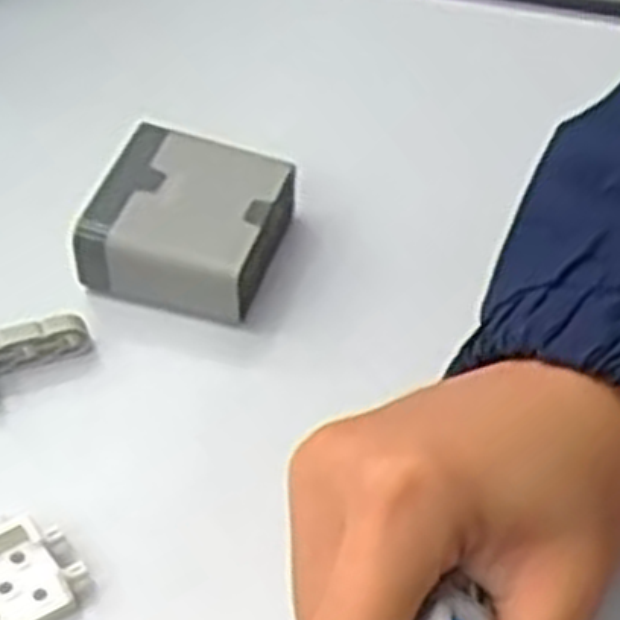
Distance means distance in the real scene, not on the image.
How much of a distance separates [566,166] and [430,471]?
132 millimetres

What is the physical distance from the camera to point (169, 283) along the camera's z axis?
353mm

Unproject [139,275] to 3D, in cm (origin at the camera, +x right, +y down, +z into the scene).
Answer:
(-4.9, -0.9, 35.4)

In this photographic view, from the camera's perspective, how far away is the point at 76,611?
0.971 ft

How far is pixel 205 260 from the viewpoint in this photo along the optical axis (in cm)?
34.8

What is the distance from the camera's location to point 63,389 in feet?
1.126

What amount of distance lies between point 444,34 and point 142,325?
237 mm

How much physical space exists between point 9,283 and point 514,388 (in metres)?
0.313

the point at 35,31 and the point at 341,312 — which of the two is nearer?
the point at 341,312

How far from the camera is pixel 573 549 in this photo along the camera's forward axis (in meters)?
0.243

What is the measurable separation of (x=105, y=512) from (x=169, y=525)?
0.67 inches

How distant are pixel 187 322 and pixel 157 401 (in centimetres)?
2.9

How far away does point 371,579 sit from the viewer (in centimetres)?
22.5

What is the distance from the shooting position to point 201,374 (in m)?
0.350

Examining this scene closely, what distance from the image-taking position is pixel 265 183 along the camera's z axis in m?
0.368

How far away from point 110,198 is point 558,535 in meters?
0.180

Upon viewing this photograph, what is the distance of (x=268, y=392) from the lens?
0.348 m

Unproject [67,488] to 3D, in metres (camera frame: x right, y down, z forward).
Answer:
(-0.064, 0.048, 0.317)

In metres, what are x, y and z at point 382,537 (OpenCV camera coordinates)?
(0.014, 0.044, 0.226)
